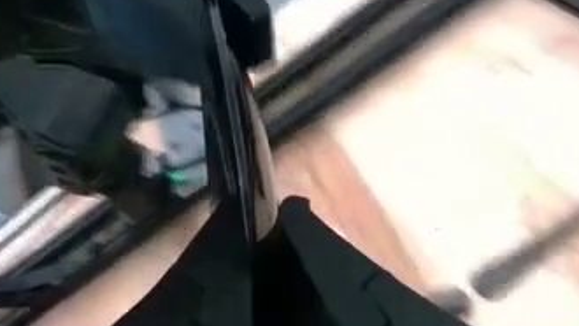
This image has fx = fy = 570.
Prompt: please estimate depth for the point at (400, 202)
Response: 41.7cm

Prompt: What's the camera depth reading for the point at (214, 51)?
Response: 9.2cm

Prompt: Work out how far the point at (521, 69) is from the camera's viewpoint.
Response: 42.9cm

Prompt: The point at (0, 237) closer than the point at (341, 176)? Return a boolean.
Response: false

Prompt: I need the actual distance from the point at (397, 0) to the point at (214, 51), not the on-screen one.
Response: 45.8cm

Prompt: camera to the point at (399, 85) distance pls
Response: 47.9cm

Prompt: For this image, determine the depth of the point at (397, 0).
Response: 51.8cm

